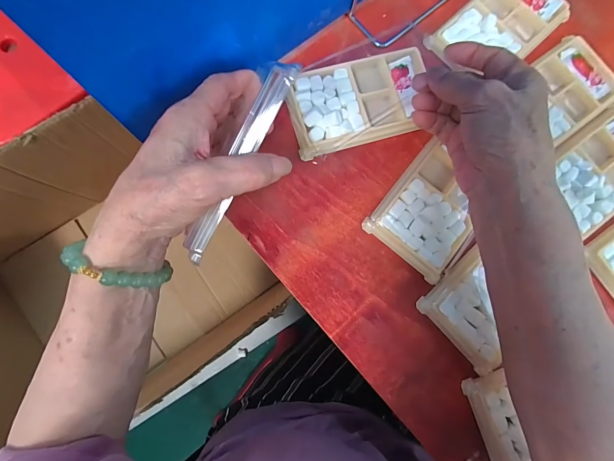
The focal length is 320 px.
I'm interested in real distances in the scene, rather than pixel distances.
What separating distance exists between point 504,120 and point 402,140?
109mm

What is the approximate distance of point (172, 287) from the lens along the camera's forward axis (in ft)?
1.979

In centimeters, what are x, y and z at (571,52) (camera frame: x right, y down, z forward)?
(25.8, -17.4, 30.9)

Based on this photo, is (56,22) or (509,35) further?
(509,35)

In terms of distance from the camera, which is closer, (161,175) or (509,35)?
(161,175)

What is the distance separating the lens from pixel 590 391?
0.559ft

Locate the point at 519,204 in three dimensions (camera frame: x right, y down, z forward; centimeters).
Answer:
(12.8, -1.6, 19.0)

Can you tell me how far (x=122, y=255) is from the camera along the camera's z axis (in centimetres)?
18.6

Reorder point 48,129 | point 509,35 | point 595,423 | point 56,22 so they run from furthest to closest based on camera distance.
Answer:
point 48,129 > point 509,35 > point 595,423 > point 56,22

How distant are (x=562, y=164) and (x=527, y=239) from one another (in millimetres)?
152

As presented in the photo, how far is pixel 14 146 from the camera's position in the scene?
380 mm

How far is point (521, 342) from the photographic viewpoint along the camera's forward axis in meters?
0.206

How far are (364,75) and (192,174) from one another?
209 millimetres

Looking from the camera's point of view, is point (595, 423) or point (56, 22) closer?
point (56, 22)

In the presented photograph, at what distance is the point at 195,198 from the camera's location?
0.170 meters

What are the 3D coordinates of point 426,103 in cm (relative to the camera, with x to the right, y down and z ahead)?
(9.5, -10.1, 25.2)

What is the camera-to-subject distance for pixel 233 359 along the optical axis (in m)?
0.593

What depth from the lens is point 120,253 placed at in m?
0.185

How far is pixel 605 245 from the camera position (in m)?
0.281

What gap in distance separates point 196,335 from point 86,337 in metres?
0.424

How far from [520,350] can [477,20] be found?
29.7 cm

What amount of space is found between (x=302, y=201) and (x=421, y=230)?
0.105m

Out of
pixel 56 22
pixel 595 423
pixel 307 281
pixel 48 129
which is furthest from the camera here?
pixel 48 129
